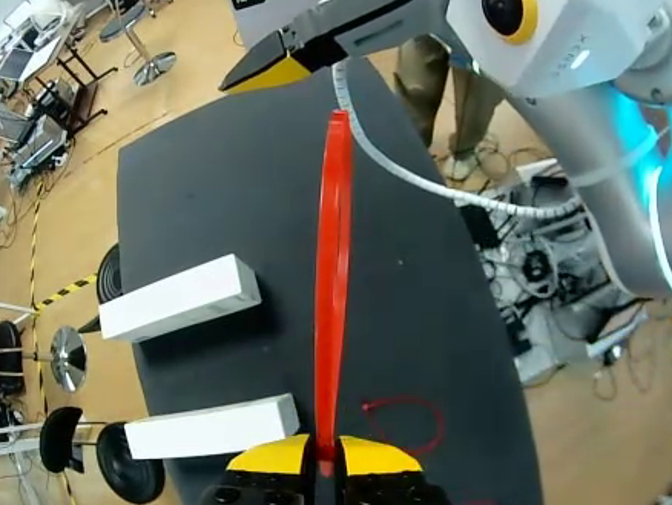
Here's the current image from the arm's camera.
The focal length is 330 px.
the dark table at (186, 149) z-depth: 26.5 inches
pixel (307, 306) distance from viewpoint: 21.6 inches
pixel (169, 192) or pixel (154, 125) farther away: pixel (154, 125)
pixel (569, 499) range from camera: 37.1 inches
